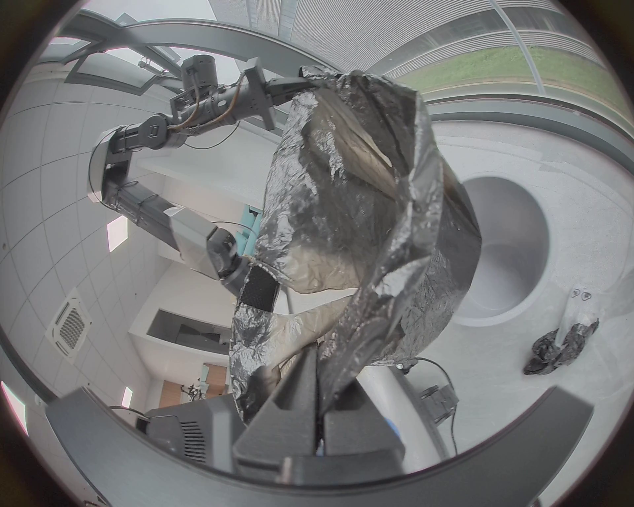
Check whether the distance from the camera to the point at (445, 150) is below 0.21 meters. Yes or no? No
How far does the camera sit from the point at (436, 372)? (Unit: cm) 32.5 centimeters
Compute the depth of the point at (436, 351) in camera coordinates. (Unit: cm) 35.7 centimeters
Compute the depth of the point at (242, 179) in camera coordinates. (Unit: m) 3.354 meters
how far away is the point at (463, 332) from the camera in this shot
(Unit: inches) 12.4 inches
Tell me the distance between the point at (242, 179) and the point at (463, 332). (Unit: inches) 158.6 inches
